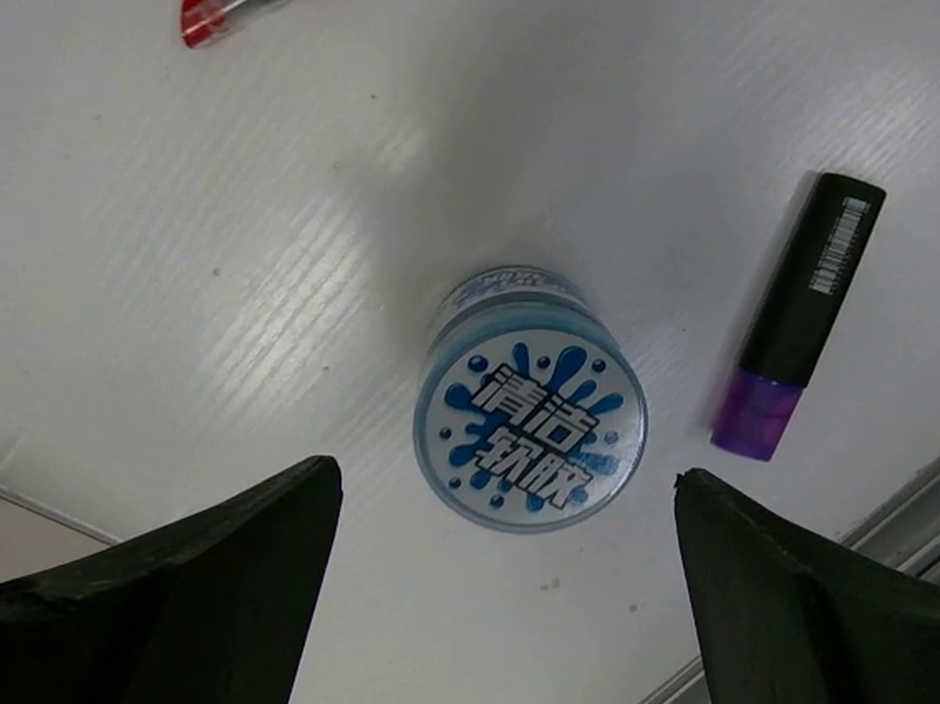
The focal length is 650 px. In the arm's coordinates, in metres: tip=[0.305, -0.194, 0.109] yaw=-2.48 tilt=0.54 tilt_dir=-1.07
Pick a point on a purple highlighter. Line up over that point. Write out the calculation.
Purple highlighter: pixel (801, 307)
Where the gripper would land: (498, 432)
Error right in the image ≈ 0.109 m
Error up in the image ≈ 0.021 m
Image right, in the arm's axes = (cos(yaw), sin(yaw)) = (cos(-2.48), sin(-2.48)) = (-0.789, -0.614)
Image up, in the arm's axes = (-sin(yaw), cos(yaw)) = (0.614, -0.789)
Move = error right · image right + error up · image up = 0.109 · (-0.789, -0.614) + 0.021 · (0.614, -0.789) = (-0.073, -0.083) m
New position = tip + move = (0.305, -0.194) + (-0.073, -0.083) = (0.232, -0.277) m
Length of the move = √((-0.073)² + (-0.083)²) = 0.111 m
Lined up before the move (within 0.02 m)? 0.111 ≥ 0.02, so no
